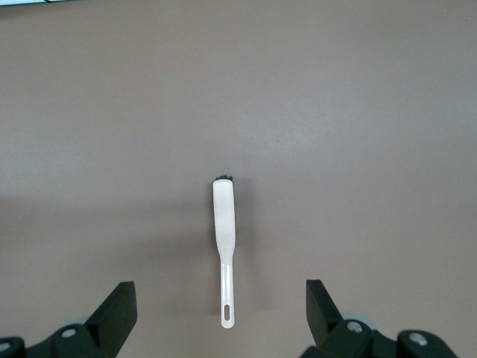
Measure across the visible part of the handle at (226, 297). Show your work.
Physical span ~ 11.8 cm
Opposite edges: (225, 264), (228, 327)
Span in the image = sqrt((228 - 225)**2 + (327 - 264)**2) = 63 px
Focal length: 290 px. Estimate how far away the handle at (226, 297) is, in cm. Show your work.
Distance from the camera = focal length * physical span / span in the image = 290 * 11.8 / 63 = 54.3 cm
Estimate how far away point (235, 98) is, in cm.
58.3
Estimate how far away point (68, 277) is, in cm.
62.0
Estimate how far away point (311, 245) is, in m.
0.601
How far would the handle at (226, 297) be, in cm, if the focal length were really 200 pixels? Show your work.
Distance from the camera = focal length * physical span / span in the image = 200 * 11.8 / 63 = 37.5 cm
